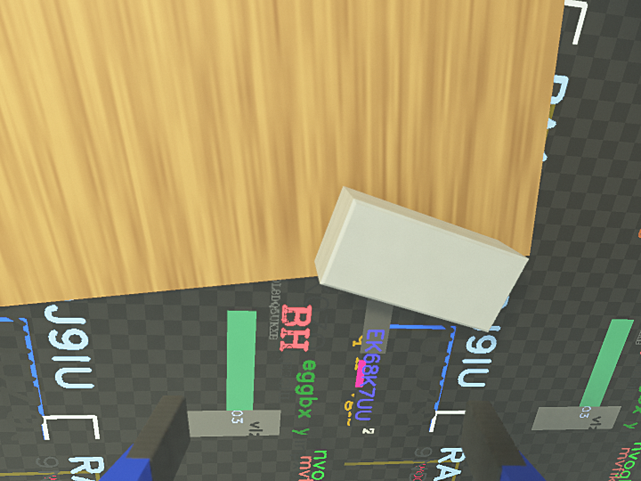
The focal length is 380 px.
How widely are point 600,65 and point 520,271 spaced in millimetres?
97

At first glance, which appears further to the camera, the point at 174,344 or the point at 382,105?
the point at 174,344

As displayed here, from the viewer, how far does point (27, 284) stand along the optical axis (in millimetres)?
170

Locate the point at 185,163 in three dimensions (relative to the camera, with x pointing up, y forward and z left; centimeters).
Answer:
(3.2, 16.1, 5.7)

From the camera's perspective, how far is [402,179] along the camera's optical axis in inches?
6.81

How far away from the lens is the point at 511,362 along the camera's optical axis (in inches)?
8.55

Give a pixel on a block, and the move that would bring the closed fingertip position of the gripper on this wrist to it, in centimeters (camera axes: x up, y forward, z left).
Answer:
(416,261), offset (4.9, 3.6, -3.8)

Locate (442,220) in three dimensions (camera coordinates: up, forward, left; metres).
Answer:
(0.010, 0.182, -0.058)

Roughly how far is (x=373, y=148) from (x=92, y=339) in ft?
0.528

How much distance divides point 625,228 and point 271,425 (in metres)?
0.215

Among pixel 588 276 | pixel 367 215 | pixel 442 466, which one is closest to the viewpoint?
pixel 367 215

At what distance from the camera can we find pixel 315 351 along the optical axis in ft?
0.658

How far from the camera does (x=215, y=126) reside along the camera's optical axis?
15.7 centimetres

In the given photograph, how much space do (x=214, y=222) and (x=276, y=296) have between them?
0.047m

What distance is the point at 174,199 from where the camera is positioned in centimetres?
16.5

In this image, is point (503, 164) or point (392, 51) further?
point (503, 164)

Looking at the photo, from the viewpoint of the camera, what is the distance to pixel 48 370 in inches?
7.37

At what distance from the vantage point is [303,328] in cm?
19.5
